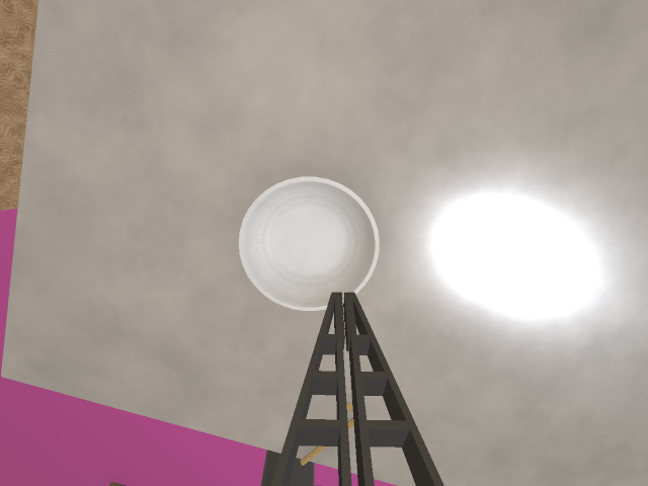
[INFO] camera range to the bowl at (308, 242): 8.6in
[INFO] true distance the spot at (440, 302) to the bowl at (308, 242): 4.9in
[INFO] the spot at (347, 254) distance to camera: 8.7in
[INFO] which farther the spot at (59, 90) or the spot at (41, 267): The spot at (41, 267)
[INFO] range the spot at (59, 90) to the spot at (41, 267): 5.3in
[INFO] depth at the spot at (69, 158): 8.0in
